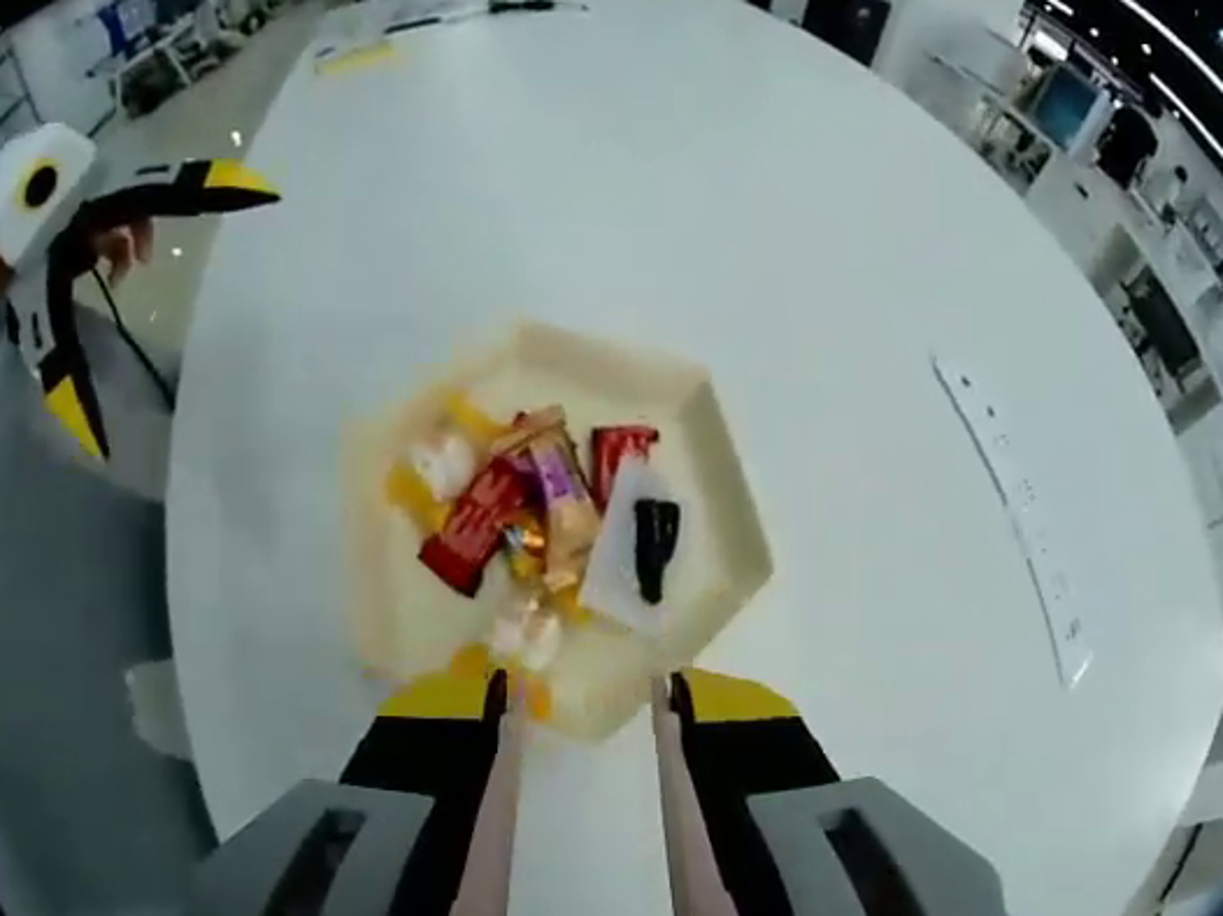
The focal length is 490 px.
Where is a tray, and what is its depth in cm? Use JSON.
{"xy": [410, 624], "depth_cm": 22.6}
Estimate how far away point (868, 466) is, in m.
0.284
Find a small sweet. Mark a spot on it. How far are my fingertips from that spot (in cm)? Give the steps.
Where the fingertips would meet: pixel (633, 661), depth ~ 12.8 cm
Small sweet: pixel (456, 554), depth ~ 22.8 cm
Forward = object depth - fingertip depth = 22.8 - 12.8 = 10.0 cm
Right of the fingertips ~ -7.6 cm
Down from the fingertips ~ -1.0 cm
Total distance = sqrt(forward**2 + right**2 + down**2) = sqrt(10.0**2 + (-7.6)**2 + (-1.0)**2) = 12.6 cm
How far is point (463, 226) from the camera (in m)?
0.353
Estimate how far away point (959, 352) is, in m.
0.338
